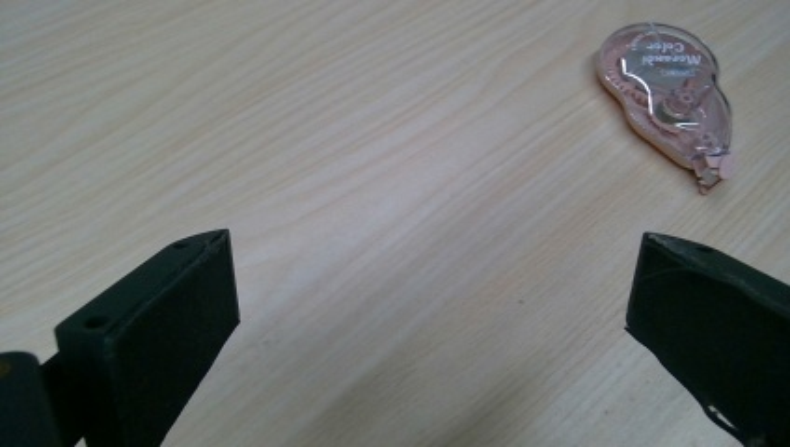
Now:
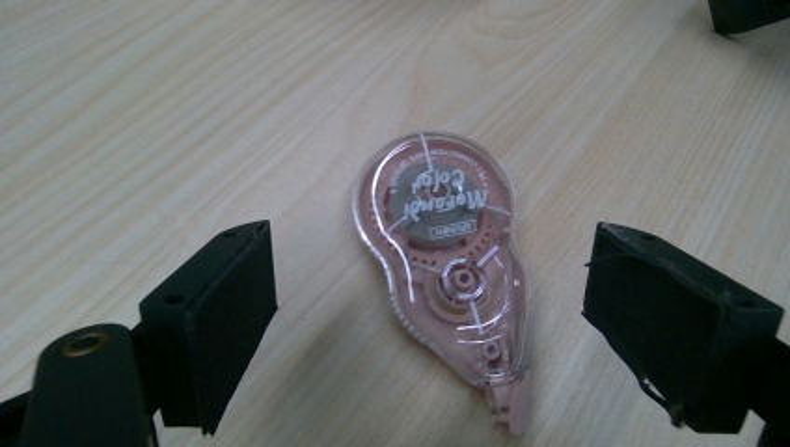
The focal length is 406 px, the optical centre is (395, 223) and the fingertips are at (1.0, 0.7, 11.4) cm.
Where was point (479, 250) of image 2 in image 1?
[696, 87]
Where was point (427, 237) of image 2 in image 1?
[658, 77]
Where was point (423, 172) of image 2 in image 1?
[654, 42]
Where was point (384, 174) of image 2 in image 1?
[624, 42]
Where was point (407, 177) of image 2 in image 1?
[643, 43]
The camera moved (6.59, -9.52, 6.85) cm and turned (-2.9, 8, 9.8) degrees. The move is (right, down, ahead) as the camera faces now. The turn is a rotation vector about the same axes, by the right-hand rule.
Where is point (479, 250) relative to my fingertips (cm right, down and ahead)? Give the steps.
Match in image 1: (696, 87)
Lens distortion: small
Corrected for the turn = (696, 87) rotated by (2.9, -8, -9.8) degrees = (595, 34)
Parallax in y = 34 - 250 = -216 px
Pixels from centre = 34 - 223 = -189 px
Depth = (focal length * move down - pixels from centre * move ahead) / parallax = (406 * (-9.52) - (-189) * 6.85) / (-216) = (-3865.12 - (-1294.65)) / (-216) = -2570.47 / (-216) = 11.9 cm
Right of the camera = (x - centre x) * depth / focal length = (479 - 395) * 11.9 / 406 = 2.5 cm
Down from the camera = (y - centre y) * depth / focal length = (250 - 223) * 11.9 / 406 = 0.8 cm
From the fingertips = (right, down, depth) - fingertips = (2.5, 0.8, 11.9) - (1.0, 0.7, 11.4) = (1.5, 0.1, 0.5) cm
Between the fingers? maybe
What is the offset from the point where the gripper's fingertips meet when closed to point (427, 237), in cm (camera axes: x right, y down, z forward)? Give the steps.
Match in image 1: (658, 77)
Lens distortion: small
Corrected for the turn = (658, 77) rotated by (2.9, -8, -9.8) degrees = (561, 29)
Parallax in y = 29 - 237 = -208 px
Pixels from centre = 29 - 223 = -194 px
Depth = (focal length * move down - pixels from centre * move ahead) / parallax = (406 * (-9.52) - (-194) * 6.85) / (-208) = (-3865.12 - (-1328.9)) / (-208) = -2536.22 / (-208) = 12.2 cm
Right of the camera = (x - centre x) * depth / focal length = (427 - 395) * 12.2 / 406 = 1.0 cm
Down from the camera = (y - centre y) * depth / focal length = (237 - 223) * 12.2 / 406 = 0.4 cm
From the fingertips = (right, down, depth) - fingertips = (1.0, 0.4, 12.2) - (1.0, 0.7, 11.4) = (0.0, -0.3, 0.8) cm
Between the fingers? maybe
